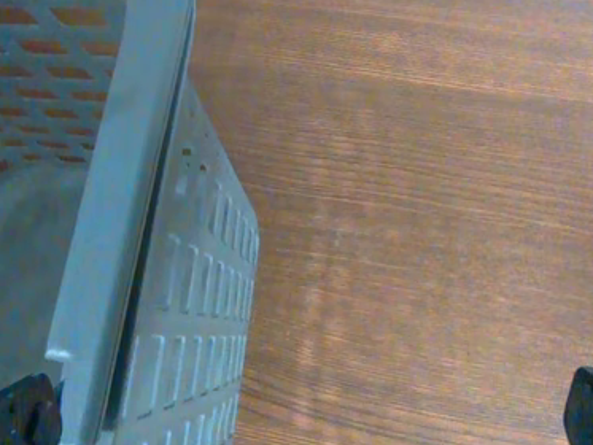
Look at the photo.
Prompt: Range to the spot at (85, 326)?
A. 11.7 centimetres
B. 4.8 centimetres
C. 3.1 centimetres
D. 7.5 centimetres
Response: A

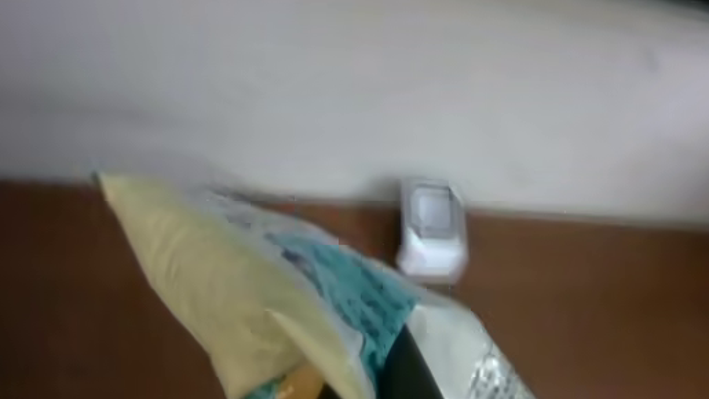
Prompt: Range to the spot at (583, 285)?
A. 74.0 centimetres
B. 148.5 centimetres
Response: A

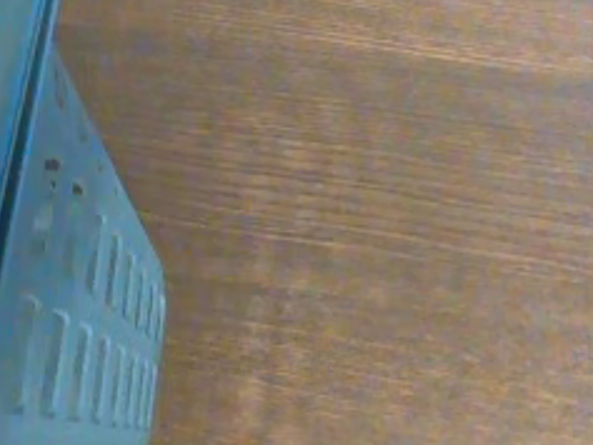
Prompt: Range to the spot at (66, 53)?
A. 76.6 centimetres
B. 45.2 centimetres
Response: B

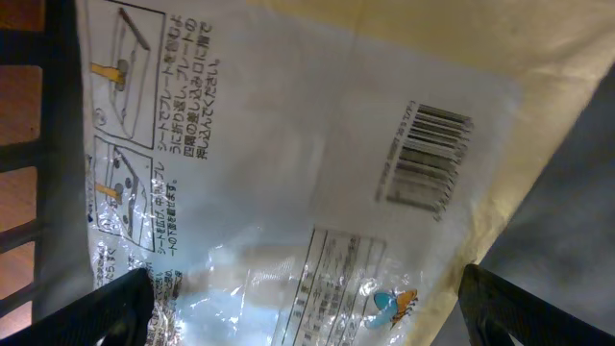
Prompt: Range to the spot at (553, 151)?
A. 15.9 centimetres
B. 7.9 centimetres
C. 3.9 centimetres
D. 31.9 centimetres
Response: B

